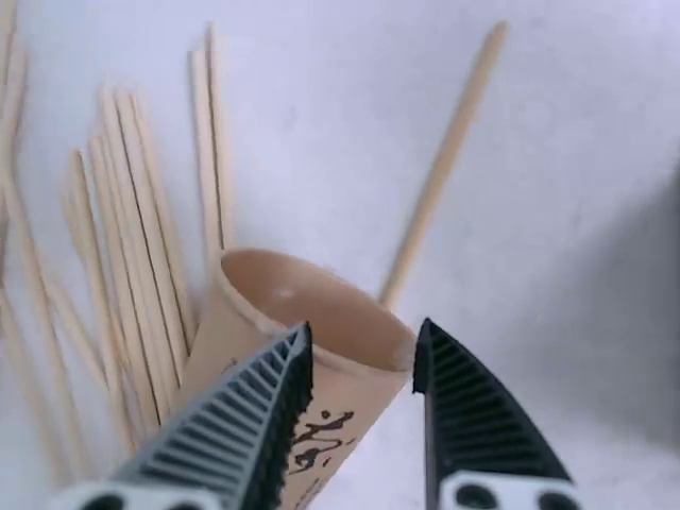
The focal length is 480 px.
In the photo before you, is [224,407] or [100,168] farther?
[100,168]

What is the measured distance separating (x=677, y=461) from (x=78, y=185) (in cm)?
27.9

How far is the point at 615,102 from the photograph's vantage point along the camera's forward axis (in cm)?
18.0

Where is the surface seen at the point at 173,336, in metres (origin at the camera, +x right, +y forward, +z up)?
(-0.074, 0.213, -0.035)

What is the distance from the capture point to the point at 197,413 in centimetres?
9.5

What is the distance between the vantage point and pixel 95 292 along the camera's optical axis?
0.706ft

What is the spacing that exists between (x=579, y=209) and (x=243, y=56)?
14.5cm

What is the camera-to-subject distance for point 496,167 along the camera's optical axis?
18.9 cm

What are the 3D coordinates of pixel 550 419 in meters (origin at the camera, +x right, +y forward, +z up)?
(0.090, 0.206, -0.069)

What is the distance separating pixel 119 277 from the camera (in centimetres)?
21.1

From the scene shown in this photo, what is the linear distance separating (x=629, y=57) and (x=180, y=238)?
189 mm

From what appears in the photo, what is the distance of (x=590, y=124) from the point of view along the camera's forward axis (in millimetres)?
183

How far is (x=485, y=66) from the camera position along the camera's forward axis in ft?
0.601

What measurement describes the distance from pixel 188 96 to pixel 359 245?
0.092m

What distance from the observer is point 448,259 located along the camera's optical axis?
0.196 m

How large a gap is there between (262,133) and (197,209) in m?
0.043

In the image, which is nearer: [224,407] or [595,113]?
[224,407]

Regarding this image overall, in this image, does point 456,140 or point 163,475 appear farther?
point 456,140

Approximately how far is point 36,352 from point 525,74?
0.798 feet

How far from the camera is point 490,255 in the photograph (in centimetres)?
19.4

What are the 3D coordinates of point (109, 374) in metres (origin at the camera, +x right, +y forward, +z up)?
(-0.108, 0.224, -0.054)
